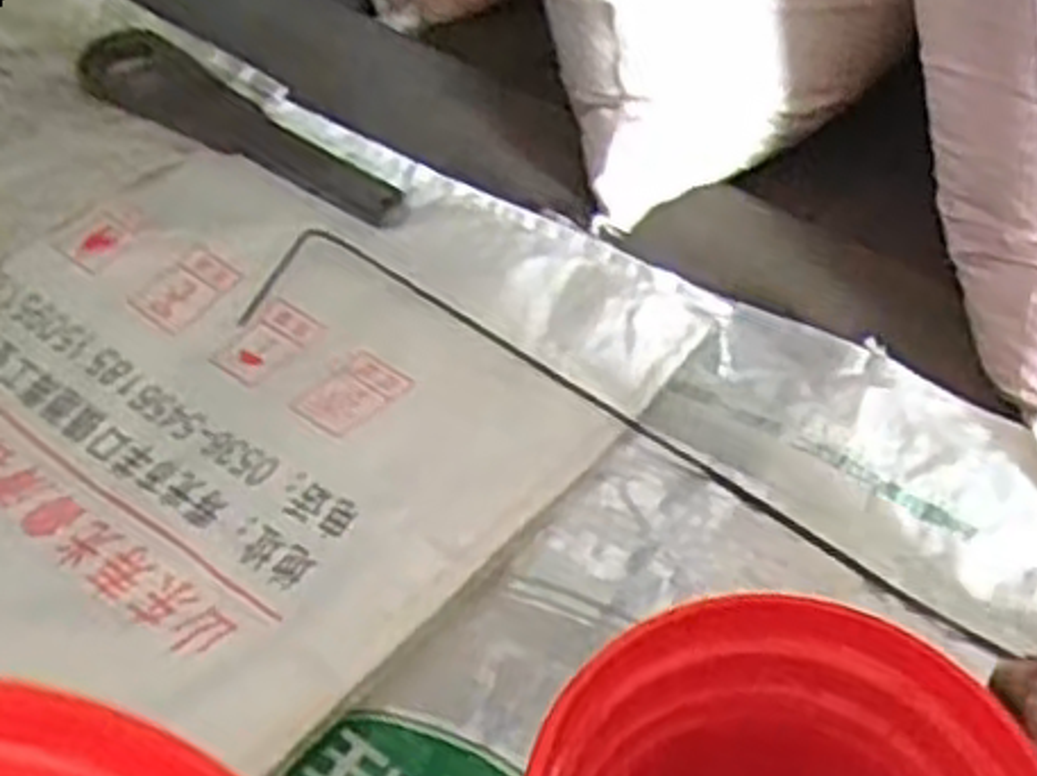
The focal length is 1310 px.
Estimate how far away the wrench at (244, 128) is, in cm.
98.5
